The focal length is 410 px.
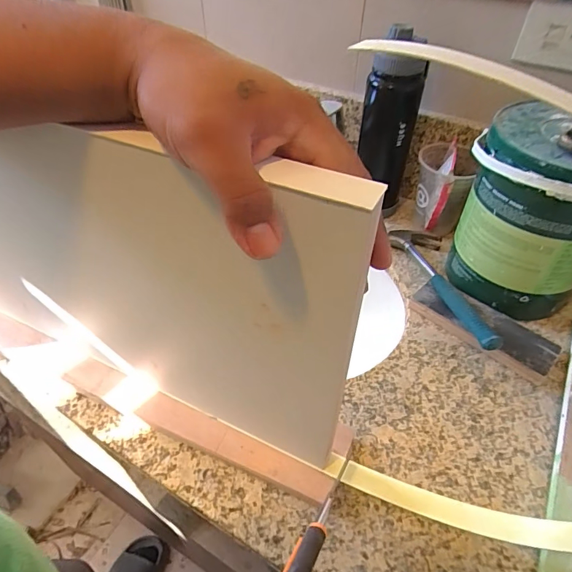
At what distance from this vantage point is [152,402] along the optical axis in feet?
1.460

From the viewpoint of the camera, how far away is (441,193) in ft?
1.986

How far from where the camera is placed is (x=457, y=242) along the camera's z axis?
563 millimetres

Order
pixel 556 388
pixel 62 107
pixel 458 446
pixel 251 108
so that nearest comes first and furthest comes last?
pixel 251 108 → pixel 62 107 → pixel 458 446 → pixel 556 388

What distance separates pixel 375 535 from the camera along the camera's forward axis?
0.376 m

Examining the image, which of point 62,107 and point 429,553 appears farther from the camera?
point 429,553

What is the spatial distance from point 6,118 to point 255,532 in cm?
37.2

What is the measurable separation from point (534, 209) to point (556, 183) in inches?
2.06

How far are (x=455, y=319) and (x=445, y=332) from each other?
0.020 metres

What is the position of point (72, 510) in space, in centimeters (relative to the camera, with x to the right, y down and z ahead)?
(-61.2, 64.2, 118.4)

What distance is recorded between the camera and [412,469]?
417 mm

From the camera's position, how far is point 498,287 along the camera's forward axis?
52.6 centimetres

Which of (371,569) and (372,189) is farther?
(371,569)

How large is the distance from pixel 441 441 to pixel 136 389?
33.3 cm

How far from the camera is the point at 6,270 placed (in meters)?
0.419

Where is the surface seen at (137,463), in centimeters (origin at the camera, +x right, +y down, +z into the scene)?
(-15.1, 18.0, 42.1)

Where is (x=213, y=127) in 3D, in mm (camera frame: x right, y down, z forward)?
(-30, -66, 172)

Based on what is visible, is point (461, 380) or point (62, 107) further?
point (461, 380)

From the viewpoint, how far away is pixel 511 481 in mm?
409

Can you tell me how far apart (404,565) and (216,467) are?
191mm

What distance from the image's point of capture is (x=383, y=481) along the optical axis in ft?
1.255

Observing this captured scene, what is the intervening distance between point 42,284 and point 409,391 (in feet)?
1.351

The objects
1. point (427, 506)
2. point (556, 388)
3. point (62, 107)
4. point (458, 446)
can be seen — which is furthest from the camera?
point (556, 388)
